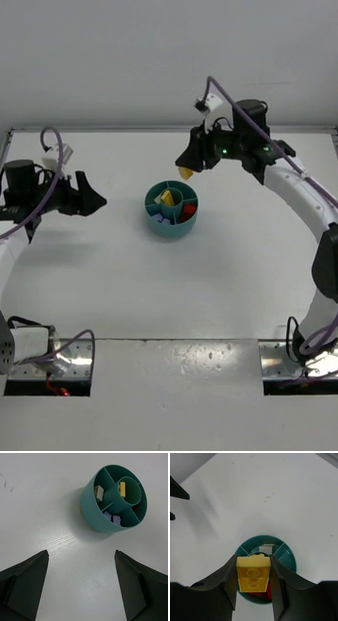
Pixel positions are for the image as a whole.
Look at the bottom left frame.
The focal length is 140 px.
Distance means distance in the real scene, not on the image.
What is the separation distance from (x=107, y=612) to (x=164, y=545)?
0.296 meters

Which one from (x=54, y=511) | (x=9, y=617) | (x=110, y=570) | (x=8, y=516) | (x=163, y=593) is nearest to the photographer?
(x=163, y=593)

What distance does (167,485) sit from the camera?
54.1 cm

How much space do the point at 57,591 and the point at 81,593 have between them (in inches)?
2.21

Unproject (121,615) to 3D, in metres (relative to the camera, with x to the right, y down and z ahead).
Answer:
(0.097, 0.204, 0.364)

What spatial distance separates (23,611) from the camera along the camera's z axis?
94mm

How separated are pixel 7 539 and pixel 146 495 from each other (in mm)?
445

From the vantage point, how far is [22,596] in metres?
0.092

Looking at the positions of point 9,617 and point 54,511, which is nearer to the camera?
point 9,617

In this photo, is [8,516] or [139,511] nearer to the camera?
[8,516]

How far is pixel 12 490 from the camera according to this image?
0.312m

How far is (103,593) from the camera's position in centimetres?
35.5

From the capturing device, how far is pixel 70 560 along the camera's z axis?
13.20 inches

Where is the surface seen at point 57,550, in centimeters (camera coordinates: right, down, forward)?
(-6.1, 3.1, 32.8)

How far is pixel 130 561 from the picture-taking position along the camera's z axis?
4.31 inches

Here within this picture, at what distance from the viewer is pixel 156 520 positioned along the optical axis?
1.573 ft

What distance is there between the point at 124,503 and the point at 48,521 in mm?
175
